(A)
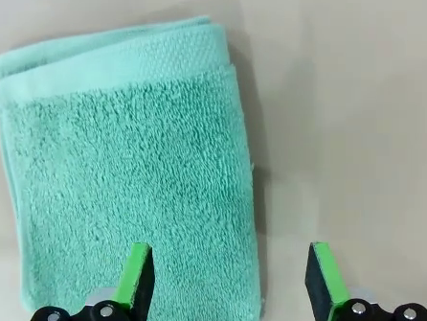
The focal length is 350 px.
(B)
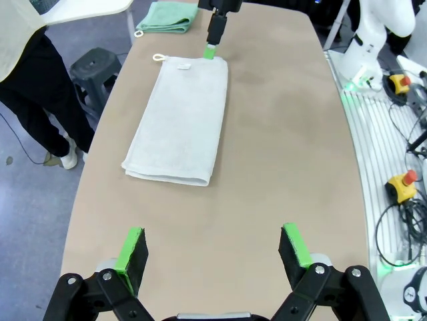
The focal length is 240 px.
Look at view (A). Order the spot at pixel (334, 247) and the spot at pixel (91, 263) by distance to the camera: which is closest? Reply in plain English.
The spot at pixel (334, 247) is in front.
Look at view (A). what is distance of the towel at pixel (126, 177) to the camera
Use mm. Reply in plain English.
The camera is 176 mm from the towel at pixel (126, 177).
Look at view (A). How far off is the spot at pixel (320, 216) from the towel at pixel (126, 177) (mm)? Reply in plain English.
roughly 101 mm
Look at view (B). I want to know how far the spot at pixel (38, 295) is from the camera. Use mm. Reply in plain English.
Somewhere near 1034 mm.
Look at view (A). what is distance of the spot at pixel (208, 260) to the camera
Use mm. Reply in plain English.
It's 171 mm away.
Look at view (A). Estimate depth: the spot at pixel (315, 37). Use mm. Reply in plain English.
149 mm.
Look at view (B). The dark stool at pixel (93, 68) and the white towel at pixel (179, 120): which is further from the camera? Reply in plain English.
It would be the dark stool.
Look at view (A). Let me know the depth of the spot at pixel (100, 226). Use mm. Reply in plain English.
About 193 mm.
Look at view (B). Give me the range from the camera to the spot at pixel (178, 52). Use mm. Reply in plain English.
Somewhere near 626 mm.
